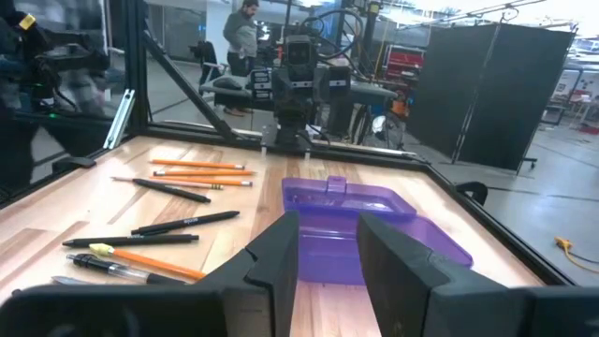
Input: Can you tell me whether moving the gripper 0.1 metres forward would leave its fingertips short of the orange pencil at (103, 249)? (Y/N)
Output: Y
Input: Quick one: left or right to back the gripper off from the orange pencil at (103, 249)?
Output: right
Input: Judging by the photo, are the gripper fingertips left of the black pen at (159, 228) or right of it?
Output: right
